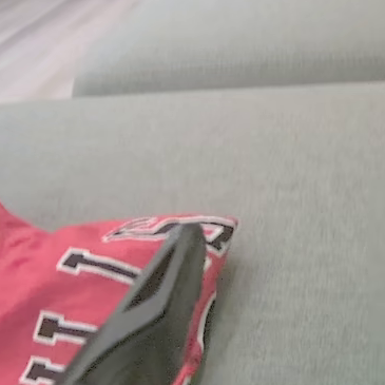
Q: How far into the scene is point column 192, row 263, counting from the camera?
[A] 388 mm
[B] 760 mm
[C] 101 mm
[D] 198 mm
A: C
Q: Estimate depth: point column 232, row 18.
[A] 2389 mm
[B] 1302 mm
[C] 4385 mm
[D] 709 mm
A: D
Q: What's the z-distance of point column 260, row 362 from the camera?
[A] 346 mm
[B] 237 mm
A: B
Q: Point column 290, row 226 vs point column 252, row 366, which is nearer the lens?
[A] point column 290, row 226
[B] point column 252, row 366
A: B
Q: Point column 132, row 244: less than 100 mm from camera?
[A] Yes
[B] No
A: B
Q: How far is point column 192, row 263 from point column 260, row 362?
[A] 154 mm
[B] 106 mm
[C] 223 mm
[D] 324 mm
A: A
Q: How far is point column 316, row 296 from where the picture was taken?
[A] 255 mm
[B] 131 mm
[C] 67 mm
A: A
